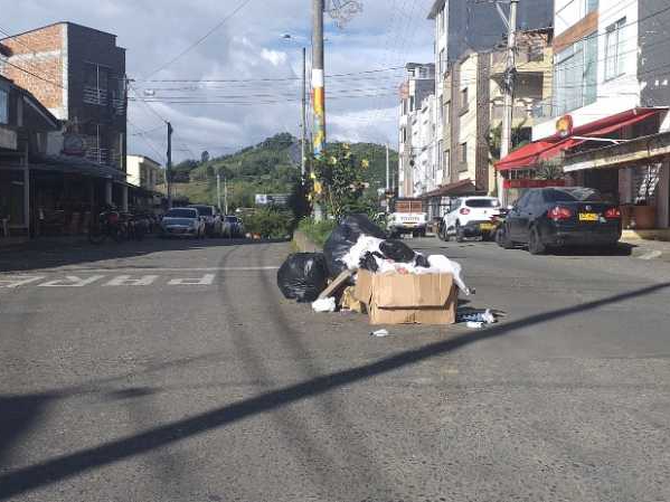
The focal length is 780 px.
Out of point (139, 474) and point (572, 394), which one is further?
point (572, 394)

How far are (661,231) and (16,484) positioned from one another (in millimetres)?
20818

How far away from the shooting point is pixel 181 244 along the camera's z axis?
27246 millimetres

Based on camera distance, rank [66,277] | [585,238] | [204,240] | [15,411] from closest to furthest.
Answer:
[15,411] → [66,277] → [585,238] → [204,240]

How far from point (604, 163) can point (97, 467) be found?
66.2ft

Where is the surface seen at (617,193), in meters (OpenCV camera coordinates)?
(9.64, -1.94, 26.59)

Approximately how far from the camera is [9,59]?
45094 millimetres

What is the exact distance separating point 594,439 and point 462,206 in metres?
23.9

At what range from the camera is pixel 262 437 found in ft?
15.5

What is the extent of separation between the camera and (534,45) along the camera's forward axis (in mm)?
42072

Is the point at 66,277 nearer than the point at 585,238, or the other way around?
the point at 66,277

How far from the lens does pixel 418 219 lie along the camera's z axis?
3748 cm

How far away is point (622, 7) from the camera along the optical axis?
2396 centimetres

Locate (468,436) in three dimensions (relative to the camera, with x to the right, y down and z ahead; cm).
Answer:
(81, 113, 474)

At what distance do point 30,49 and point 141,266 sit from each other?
107 ft

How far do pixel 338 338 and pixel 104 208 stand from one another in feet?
84.0

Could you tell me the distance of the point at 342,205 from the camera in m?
16.0

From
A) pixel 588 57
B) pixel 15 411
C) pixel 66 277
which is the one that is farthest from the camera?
pixel 588 57

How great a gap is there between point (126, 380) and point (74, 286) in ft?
22.1

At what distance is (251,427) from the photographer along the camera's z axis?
4.91m

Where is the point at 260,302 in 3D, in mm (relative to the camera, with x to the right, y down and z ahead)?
(-1006, 690, 10505)

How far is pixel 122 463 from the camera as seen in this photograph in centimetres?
429

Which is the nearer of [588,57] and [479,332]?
[479,332]
